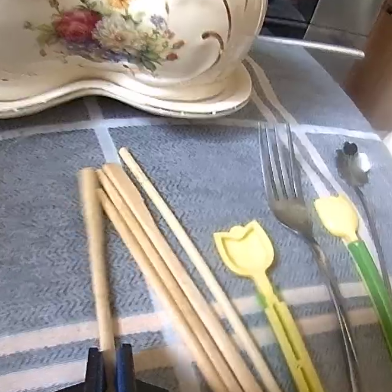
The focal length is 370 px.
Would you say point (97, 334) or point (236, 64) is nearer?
point (97, 334)

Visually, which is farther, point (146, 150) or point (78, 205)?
point (146, 150)

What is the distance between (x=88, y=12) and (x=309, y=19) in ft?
2.05

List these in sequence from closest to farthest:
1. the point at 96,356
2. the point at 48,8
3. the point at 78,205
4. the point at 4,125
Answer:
the point at 96,356 → the point at 48,8 → the point at 78,205 → the point at 4,125

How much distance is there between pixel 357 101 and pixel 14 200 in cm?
97.5

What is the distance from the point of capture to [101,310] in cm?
13.1

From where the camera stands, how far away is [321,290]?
165 mm

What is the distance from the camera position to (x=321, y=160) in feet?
0.74

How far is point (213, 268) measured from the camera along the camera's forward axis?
0.516 ft

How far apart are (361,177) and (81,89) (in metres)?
0.18

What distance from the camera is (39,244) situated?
5.61 inches

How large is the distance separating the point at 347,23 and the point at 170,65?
2.249ft

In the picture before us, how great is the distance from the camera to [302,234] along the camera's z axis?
0.602 ft

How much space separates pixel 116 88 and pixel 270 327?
5.37 inches

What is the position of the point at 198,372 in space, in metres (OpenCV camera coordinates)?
(0.003, 0.066, 0.127)

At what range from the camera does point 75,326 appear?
0.411 feet

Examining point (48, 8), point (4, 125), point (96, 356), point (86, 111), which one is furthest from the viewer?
point (86, 111)

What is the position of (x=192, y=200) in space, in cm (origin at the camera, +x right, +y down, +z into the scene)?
(-0.2, 0.2, 17.8)

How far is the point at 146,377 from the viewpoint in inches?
4.74

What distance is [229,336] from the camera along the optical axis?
140 millimetres

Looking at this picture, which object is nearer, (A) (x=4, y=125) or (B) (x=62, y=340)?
(B) (x=62, y=340)

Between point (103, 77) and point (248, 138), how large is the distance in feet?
0.30

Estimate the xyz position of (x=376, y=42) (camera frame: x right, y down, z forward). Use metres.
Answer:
(0.444, -0.379, 0.745)
